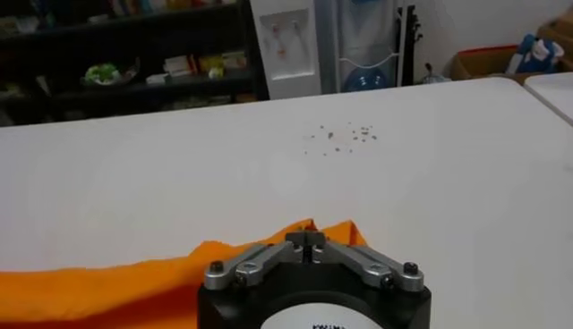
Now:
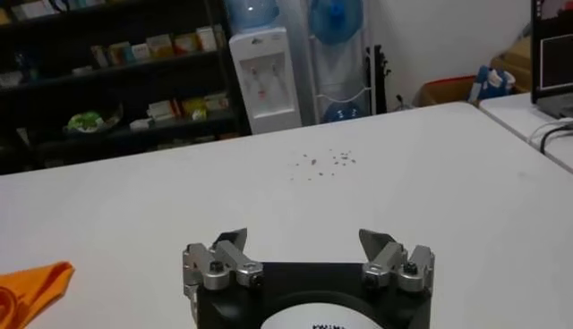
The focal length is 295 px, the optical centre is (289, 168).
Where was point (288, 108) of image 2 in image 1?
[308, 71]
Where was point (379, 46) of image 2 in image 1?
[412, 7]
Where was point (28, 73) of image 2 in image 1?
[44, 19]
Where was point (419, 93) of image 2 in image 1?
[451, 62]
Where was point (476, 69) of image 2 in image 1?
[520, 38]
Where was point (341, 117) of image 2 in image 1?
[363, 84]
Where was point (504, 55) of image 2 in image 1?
[555, 24]
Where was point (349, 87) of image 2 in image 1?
[375, 51]
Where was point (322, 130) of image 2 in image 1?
[343, 99]
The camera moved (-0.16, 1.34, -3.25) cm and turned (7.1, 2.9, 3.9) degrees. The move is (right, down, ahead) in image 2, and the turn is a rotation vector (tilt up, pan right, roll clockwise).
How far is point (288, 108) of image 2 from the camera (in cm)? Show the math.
Same point in image 1: (308, 71)
Lens distortion: small
Corrected for the turn = (308, 71) rotated by (-7.1, -2.9, -3.9) degrees = (287, 110)
Shift in y = 110 − 108 = 2 px, too small to triangulate
Depth by eye ≈ 168.4 cm
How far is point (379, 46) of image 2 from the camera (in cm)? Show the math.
Same point in image 1: (412, 7)
Lens distortion: small
Corrected for the turn = (412, 7) rotated by (-7.1, -2.9, -3.9) degrees = (379, 47)
Shift in y = 47 − 46 = 1 px, too small to triangulate
Depth by eye ≈ 180.0 cm
